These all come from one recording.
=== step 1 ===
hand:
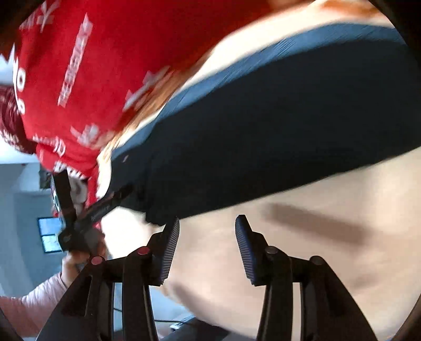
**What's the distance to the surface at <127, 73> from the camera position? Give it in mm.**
About 241 mm

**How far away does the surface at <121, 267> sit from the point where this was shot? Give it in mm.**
About 67 mm

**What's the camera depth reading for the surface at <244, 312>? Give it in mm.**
About 158 mm

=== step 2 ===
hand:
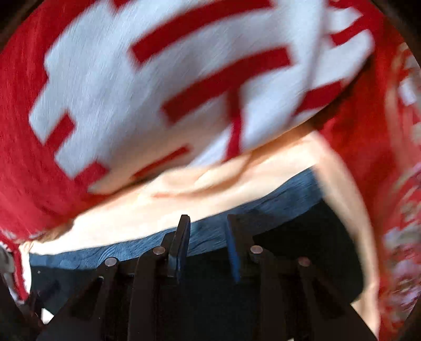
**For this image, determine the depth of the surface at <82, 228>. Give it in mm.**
About 183 mm

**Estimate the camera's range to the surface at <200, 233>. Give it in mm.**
About 144 mm

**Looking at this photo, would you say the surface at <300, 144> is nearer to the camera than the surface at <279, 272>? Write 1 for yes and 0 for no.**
0

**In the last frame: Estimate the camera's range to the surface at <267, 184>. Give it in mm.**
About 144 mm

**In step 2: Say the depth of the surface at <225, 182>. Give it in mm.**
About 151 mm

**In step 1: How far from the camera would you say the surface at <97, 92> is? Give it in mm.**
About 270 mm

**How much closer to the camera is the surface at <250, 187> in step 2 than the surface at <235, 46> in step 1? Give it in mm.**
40 mm

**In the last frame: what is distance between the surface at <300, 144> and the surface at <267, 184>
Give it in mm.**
About 58 mm

